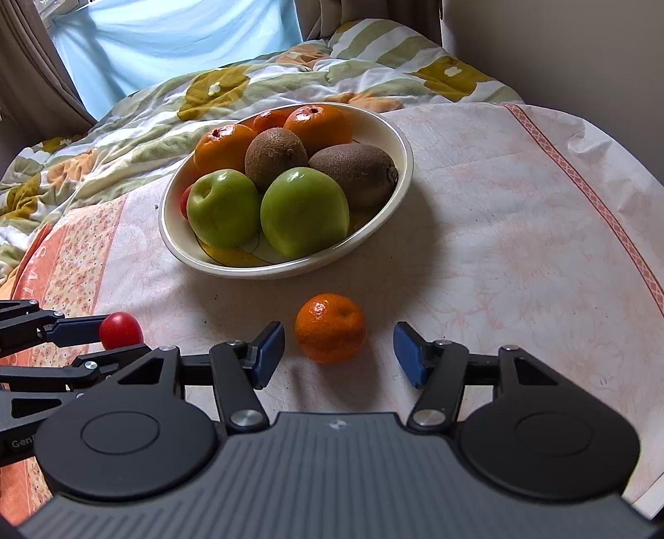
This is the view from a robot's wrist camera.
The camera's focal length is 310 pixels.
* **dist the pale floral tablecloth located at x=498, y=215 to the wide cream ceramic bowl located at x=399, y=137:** 10cm
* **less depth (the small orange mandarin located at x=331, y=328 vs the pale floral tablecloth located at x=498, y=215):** The small orange mandarin
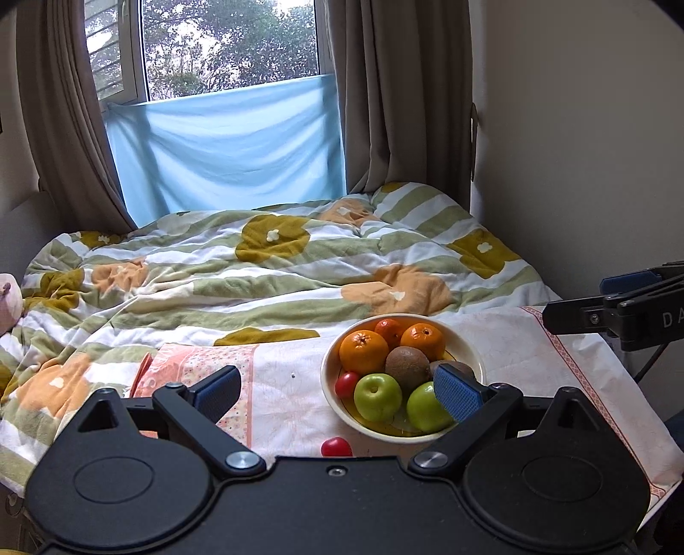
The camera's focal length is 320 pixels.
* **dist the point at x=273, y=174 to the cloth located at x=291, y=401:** 136cm
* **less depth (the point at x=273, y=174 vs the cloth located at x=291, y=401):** The cloth located at x=291, y=401
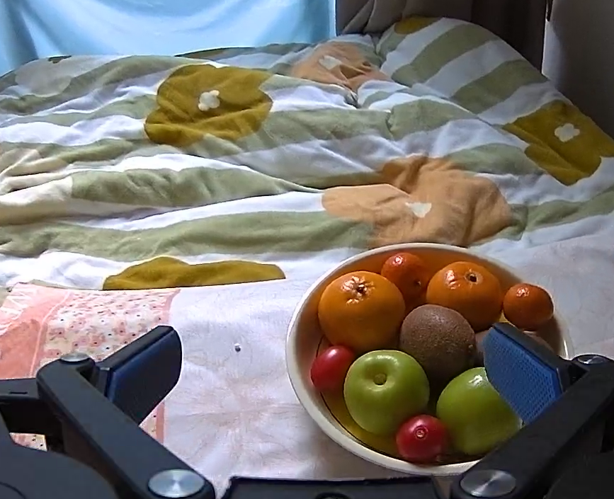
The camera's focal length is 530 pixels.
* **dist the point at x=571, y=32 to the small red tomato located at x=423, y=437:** 135cm
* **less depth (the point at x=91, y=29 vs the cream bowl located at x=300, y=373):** The cream bowl located at x=300, y=373
